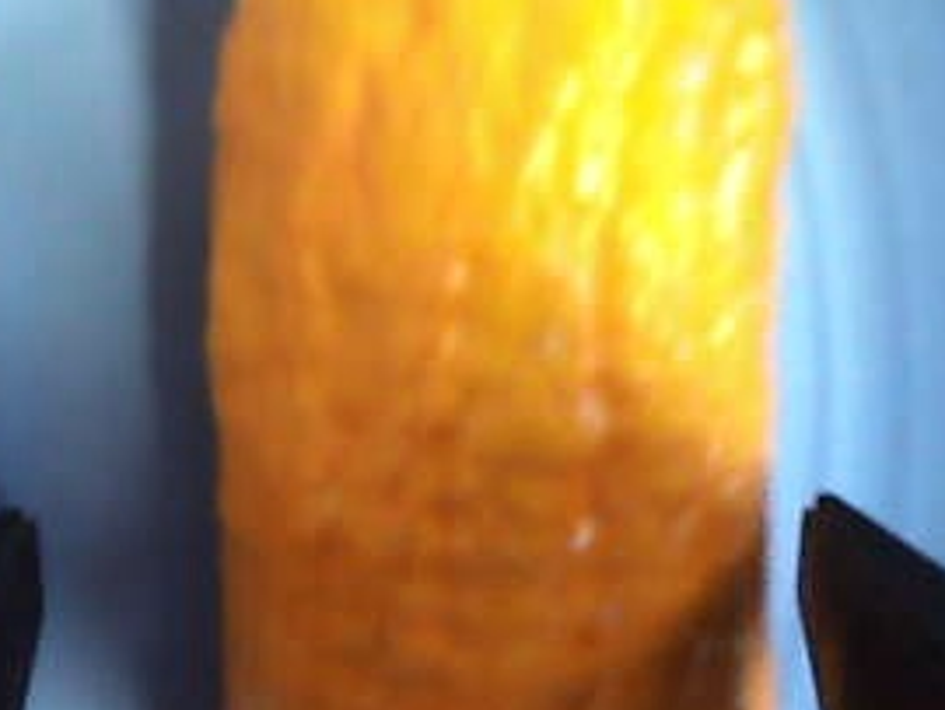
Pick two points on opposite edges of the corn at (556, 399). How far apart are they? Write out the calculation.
Physical size ≈ 4.2 cm
Opposite edges: (211, 387), (771, 407)
Size in pixels = √((771 - 211)² + (407 - 387)²) = 560 px
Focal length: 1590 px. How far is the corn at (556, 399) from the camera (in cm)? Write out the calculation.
Distance = focal length × physical size / size in pixels = 1590 × 4.2 / 560 = 11.9 cm
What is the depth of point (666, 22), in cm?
11.3
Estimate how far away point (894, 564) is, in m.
0.107
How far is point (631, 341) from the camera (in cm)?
11.0
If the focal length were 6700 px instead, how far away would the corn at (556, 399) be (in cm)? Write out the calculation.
Distance = focal length × physical size / size in pixels = 6700 × 4.2 / 560 = 50.2 cm
